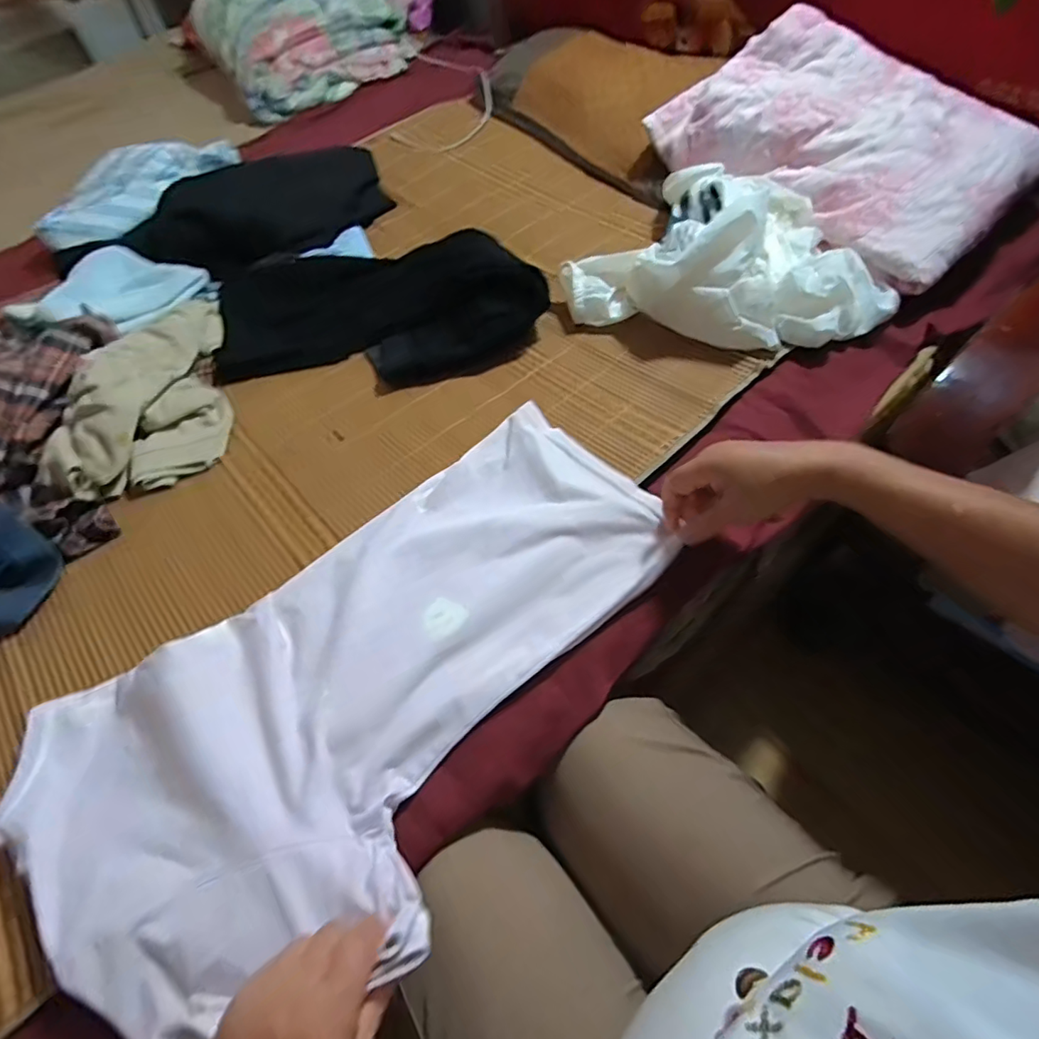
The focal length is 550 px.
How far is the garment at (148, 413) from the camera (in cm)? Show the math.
Opposite edges: (165, 314), (164, 489)
Physical span ~ 21.9 cm
Span in the image = sqrt((165 - 164)**2 + (489 - 314)**2) = 175 px
Distance from the camera = focal length * physical span / span in the image = 550 * 21.9 / 175 = 68.8 cm
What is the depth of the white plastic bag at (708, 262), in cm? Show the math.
Opposite edges: (564, 264), (890, 318)
Physical span ~ 41.9 cm
Span in the image = sqrt((890 - 564)**2 + (318 - 264)**2) = 330 px
Distance from the camera = focal length * physical span / span in the image = 550 * 41.9 / 330 = 69.8 cm
